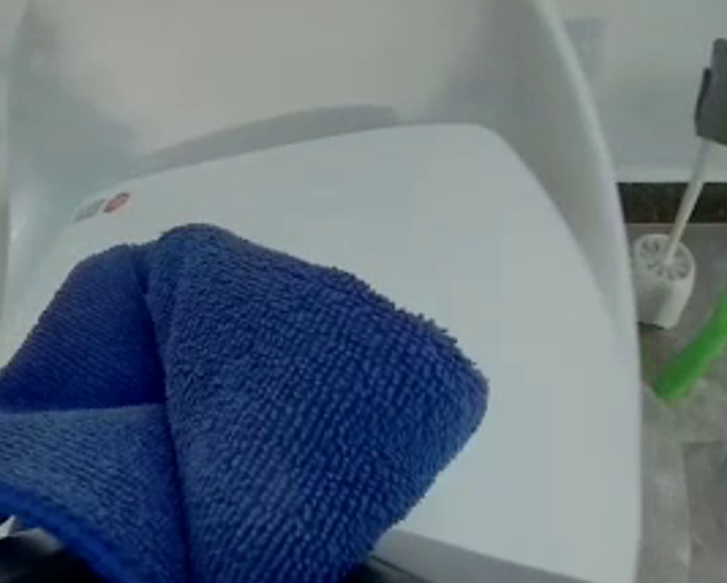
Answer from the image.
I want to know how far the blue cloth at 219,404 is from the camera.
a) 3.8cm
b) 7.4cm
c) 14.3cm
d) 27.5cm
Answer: b
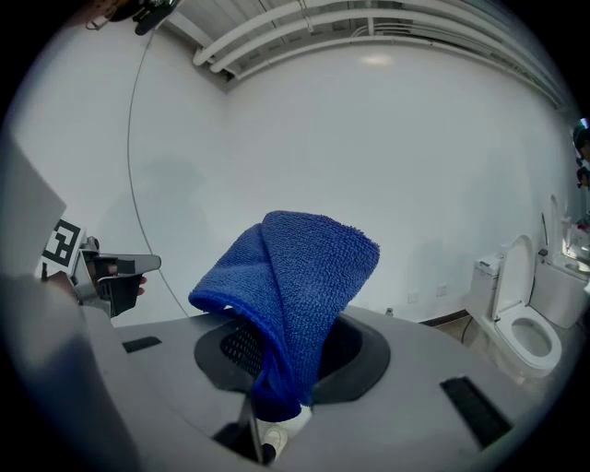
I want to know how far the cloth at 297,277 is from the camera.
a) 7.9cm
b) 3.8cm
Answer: a
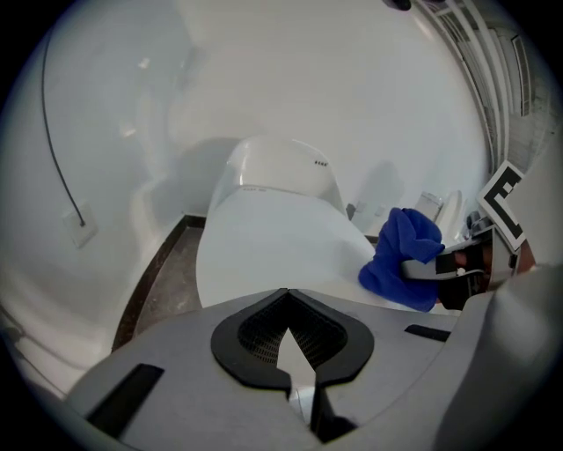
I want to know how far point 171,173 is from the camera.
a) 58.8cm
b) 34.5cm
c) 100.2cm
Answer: a
